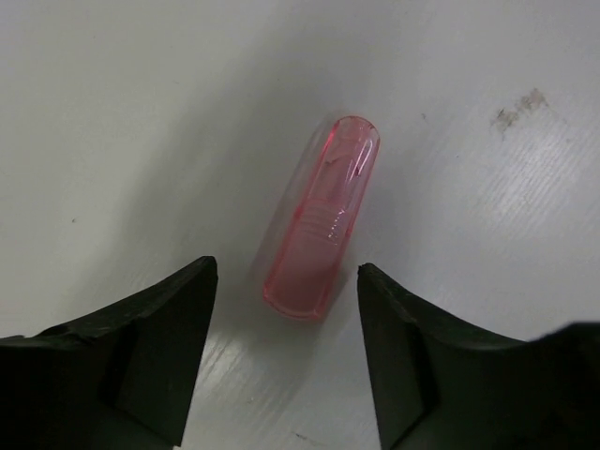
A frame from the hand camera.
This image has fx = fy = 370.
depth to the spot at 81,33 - 145mm.
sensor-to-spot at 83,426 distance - 66mm.
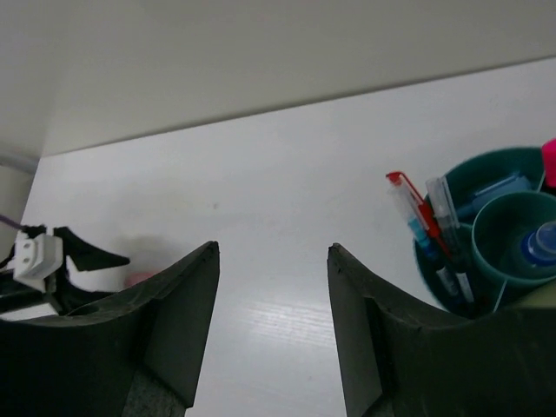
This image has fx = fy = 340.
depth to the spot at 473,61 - 369mm.
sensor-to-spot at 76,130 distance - 656mm.
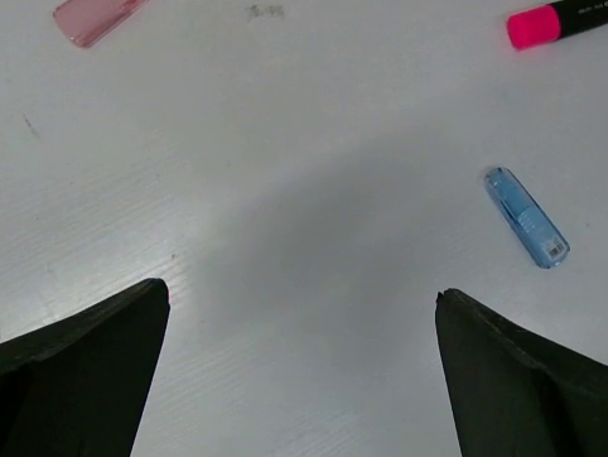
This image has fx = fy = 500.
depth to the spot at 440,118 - 364mm.
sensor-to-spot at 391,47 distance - 361mm.
